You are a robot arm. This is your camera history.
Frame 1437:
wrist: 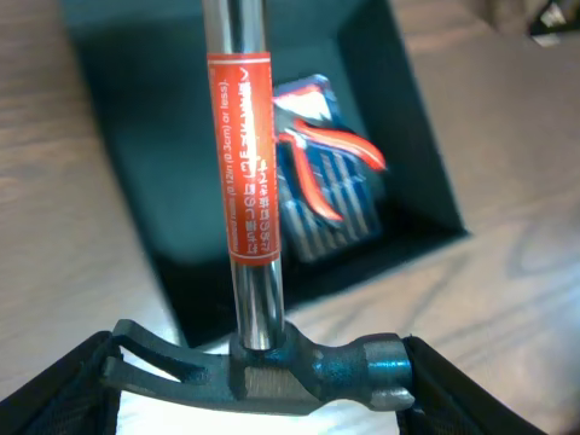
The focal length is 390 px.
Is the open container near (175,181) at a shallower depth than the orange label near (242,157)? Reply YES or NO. NO
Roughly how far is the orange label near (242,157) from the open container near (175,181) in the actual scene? 23.2 cm
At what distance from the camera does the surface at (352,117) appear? 33.1 cm
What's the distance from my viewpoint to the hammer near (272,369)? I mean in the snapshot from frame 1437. 8.1 cm
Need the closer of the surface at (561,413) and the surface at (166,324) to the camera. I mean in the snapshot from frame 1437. the surface at (166,324)
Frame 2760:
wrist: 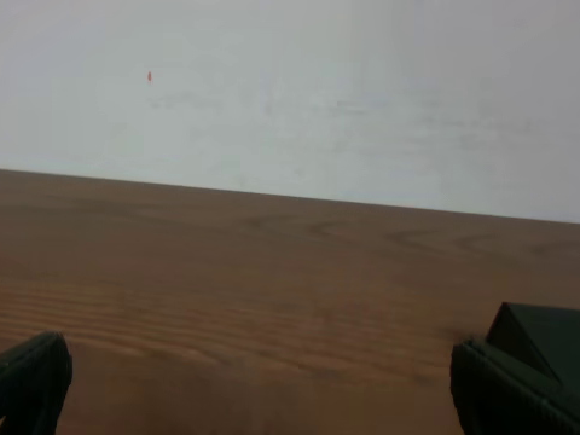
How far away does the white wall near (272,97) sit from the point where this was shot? 56.4 cm
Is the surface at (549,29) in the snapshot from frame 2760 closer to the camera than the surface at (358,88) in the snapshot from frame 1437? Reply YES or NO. NO
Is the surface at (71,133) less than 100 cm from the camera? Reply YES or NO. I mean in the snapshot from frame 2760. YES
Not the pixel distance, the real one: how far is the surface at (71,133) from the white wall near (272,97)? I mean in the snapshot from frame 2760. 32.0 cm
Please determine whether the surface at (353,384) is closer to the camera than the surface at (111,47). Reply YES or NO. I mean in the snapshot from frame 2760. YES
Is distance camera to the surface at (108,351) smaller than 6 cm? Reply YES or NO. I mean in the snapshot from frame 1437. NO
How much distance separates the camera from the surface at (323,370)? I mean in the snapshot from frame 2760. 33.2 cm
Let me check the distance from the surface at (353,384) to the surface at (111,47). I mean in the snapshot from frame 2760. 52.7 cm
